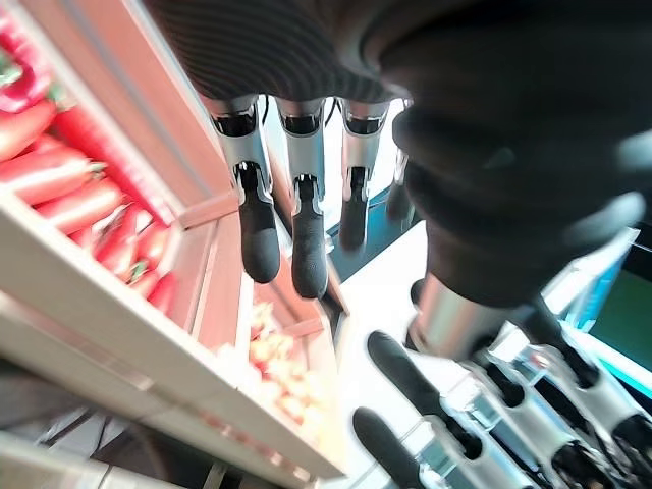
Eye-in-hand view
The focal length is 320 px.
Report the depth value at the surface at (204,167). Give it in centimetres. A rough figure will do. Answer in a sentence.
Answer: The surface at (204,167) sits about 55cm away.
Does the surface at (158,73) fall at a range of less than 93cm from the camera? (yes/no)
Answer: Yes.
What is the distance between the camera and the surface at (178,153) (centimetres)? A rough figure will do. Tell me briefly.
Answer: Roughly 53cm.
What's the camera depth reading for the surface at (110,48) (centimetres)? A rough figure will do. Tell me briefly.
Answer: Roughly 43cm from the viewpoint.
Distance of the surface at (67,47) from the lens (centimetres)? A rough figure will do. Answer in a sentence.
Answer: That's 42cm.
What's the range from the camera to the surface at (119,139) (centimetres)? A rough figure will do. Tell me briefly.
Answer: About 49cm.
